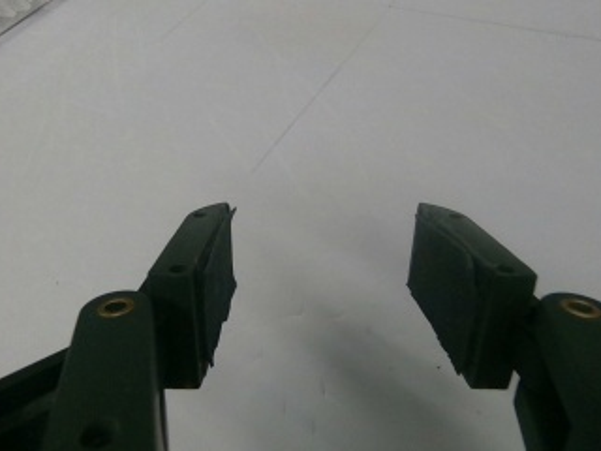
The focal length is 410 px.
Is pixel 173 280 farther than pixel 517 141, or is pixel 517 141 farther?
pixel 517 141

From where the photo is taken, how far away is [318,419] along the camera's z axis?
12.0cm

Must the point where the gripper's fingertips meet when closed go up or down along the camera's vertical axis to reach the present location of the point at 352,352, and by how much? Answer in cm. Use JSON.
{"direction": "down", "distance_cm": 3.4}

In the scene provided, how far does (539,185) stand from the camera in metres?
0.15

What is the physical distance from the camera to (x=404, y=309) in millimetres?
135

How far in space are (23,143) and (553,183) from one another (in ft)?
0.83

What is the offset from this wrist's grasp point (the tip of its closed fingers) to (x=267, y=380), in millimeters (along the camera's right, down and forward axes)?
(-16, 42, 15)

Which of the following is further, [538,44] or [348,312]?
[538,44]

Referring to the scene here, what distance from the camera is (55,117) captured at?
0.22m

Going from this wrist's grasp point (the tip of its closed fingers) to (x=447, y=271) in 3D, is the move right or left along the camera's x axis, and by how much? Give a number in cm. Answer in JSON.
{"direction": "right", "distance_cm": 2.4}

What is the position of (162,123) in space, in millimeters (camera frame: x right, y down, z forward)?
(-70, -52, 206)

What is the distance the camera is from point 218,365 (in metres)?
0.13

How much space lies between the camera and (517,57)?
0.20m

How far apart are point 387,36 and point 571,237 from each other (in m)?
0.14

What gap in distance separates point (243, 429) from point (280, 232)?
70 millimetres

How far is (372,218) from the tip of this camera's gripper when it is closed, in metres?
0.05

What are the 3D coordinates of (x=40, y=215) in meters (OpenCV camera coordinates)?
(-0.119, -0.005, 0.183)

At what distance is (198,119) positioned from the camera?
0.20 m

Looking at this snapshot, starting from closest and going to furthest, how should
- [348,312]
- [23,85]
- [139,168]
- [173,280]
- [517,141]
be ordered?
[173,280]
[348,312]
[517,141]
[139,168]
[23,85]

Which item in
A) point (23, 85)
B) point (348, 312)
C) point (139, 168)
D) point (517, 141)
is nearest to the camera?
point (348, 312)

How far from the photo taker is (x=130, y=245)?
0.17 m

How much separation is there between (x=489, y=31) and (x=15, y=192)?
0.25 m

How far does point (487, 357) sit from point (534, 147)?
120mm

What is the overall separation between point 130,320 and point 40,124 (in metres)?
0.21

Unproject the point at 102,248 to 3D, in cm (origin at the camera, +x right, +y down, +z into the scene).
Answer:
(-8.2, 1.0, 16.7)

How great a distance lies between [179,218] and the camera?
0.17 m
